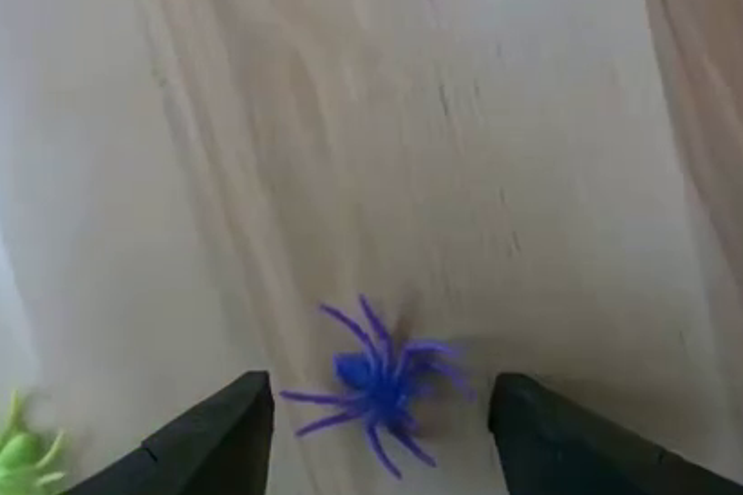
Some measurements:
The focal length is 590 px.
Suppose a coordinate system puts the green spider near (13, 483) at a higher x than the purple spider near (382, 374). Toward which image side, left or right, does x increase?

Left

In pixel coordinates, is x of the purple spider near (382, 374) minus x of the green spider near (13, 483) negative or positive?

Positive

